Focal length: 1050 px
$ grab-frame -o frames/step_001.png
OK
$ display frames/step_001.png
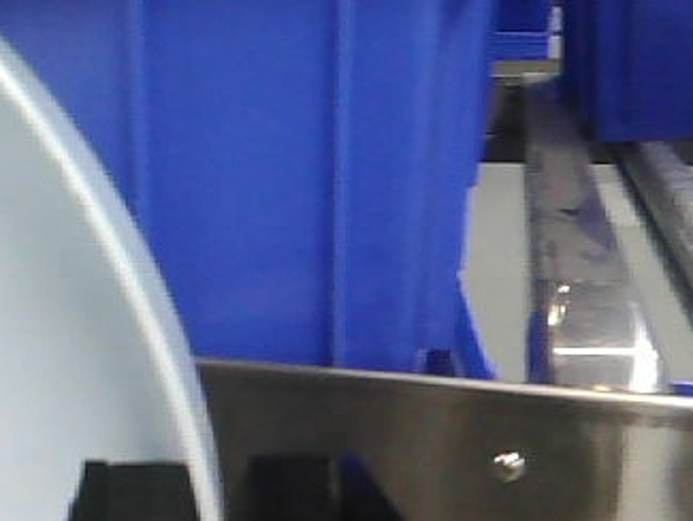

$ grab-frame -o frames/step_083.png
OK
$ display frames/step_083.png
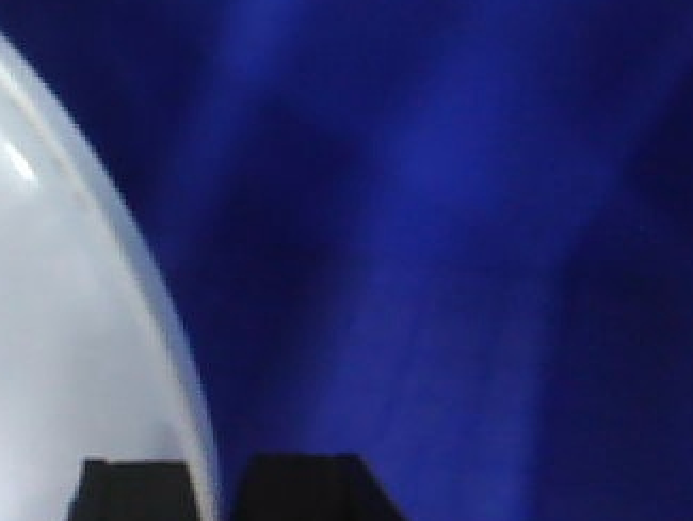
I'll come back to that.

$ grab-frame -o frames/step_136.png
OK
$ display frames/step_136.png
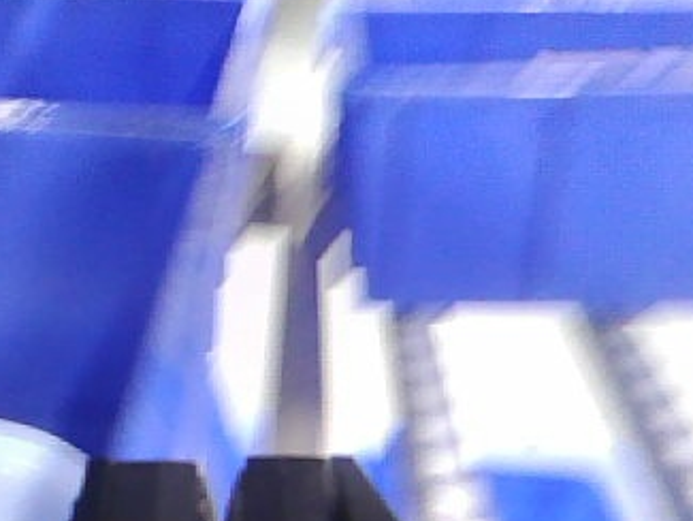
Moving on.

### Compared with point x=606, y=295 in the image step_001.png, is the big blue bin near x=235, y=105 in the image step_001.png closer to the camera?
Yes

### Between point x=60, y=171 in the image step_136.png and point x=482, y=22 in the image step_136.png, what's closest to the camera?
Point x=60, y=171 in the image step_136.png

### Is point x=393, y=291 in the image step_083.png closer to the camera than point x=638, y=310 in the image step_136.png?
Yes

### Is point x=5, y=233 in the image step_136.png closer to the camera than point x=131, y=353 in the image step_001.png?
No

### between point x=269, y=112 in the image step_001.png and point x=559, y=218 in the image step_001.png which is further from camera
Point x=559, y=218 in the image step_001.png

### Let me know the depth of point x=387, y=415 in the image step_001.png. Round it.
13 in

